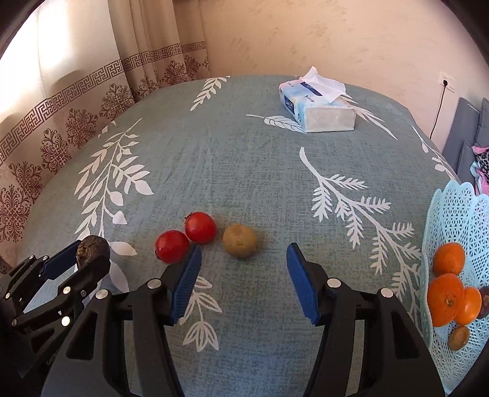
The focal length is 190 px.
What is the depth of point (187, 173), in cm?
22.3
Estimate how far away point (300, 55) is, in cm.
73.3
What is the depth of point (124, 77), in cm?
40.2
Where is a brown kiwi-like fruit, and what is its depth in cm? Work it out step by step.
Location: (240, 241)
Endpoints: (222, 236), (258, 246)
Apparent span = sqrt((258 - 222)^2 + (246 - 236)^2) = 37 px
Physical span: about 2.8 cm
Distance = focal length * physical span / apparent span = 190 * 2.8 / 37 = 14.4 cm
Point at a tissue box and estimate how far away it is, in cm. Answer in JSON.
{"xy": [318, 105], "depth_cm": 22.1}
